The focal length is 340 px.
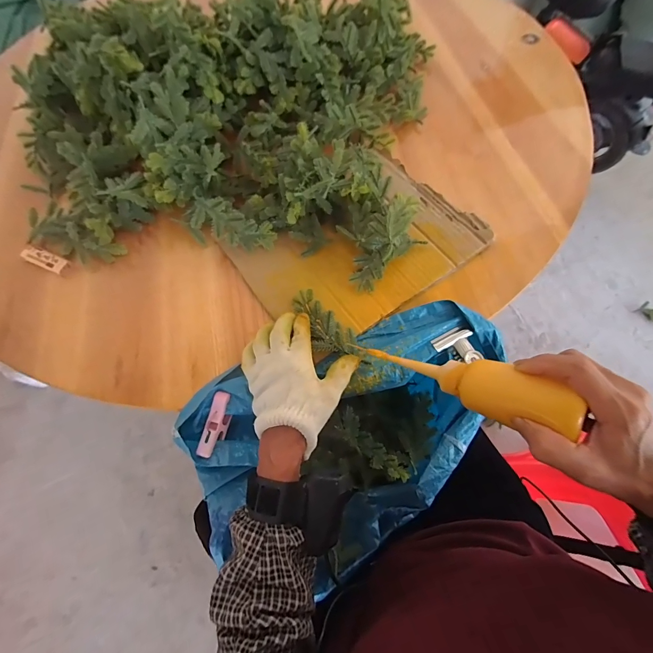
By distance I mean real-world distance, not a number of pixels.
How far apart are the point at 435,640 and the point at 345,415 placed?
0.238 meters

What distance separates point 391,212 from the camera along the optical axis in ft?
1.255

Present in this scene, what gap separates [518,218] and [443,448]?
321mm

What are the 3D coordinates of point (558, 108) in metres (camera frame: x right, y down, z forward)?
(0.378, -0.355, 0.548)

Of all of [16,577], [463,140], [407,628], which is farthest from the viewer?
[16,577]

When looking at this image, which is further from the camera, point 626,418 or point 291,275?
point 291,275

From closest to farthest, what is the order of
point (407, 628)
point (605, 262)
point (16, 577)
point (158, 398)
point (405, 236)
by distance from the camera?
point (407, 628), point (158, 398), point (405, 236), point (16, 577), point (605, 262)

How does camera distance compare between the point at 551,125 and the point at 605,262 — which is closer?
the point at 551,125

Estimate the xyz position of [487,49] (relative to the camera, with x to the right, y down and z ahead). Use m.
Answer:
(0.300, -0.517, 0.627)

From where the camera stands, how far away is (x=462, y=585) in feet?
0.904

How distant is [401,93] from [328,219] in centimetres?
26.9

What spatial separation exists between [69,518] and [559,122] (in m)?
1.532

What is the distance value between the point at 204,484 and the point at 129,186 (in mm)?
400

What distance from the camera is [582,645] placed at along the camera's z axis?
0.206 m

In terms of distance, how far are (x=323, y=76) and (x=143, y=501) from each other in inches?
46.23

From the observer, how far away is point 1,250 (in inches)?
19.10

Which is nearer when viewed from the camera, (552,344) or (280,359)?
(280,359)

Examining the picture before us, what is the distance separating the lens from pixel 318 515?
30.2cm

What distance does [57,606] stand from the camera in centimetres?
91.8

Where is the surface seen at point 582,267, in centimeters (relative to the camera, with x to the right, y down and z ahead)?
(94.3, -21.6, 123.8)

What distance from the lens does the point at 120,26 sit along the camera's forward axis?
53.0 cm

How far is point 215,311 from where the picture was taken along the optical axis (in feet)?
1.420

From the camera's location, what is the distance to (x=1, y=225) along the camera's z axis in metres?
0.507
